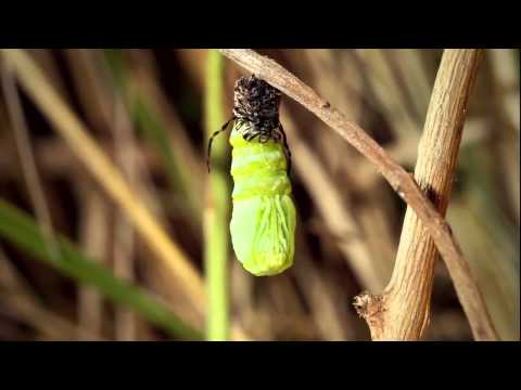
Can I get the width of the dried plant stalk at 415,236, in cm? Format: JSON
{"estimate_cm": 0.6}
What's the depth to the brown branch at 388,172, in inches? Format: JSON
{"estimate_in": 6.5}
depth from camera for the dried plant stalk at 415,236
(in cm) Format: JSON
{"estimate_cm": 17.1}
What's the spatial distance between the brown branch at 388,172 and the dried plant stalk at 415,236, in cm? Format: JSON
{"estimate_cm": 1.2}
